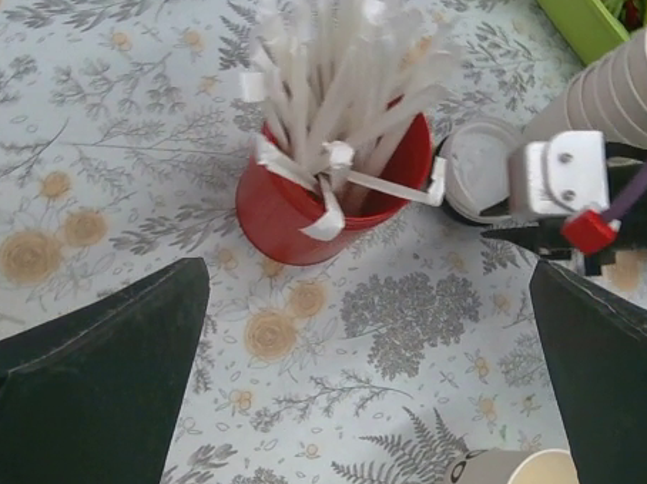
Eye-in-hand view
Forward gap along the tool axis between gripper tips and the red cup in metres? 0.148 meters.
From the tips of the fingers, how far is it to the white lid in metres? 0.372 meters.
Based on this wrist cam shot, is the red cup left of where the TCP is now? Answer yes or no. Yes.
